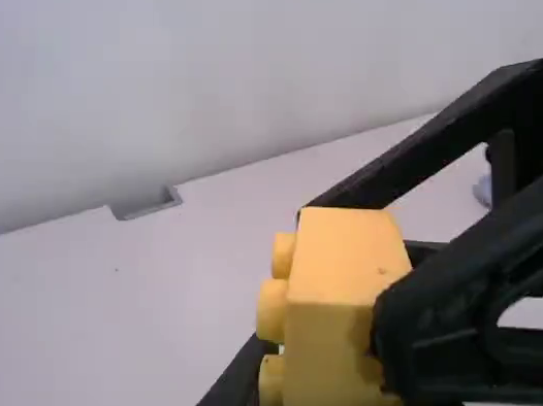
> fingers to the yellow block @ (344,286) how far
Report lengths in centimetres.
4.3 cm
